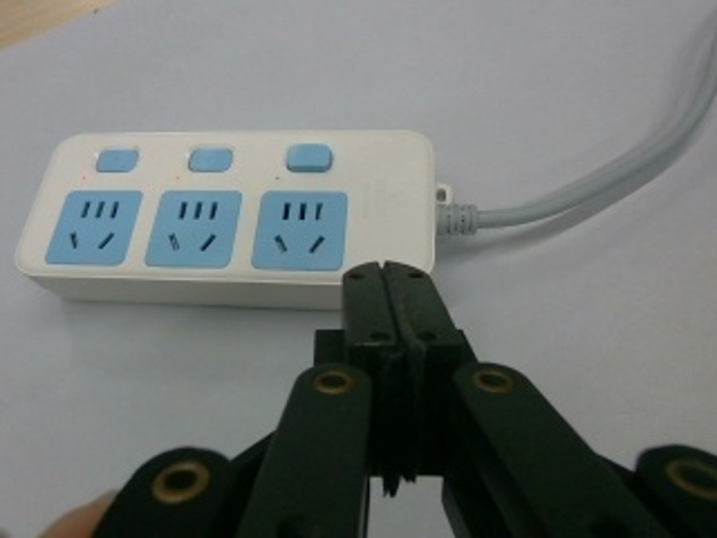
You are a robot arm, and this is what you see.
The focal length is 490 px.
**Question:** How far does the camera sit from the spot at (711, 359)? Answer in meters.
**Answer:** Maybe 0.186 m.

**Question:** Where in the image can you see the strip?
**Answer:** (234, 220)

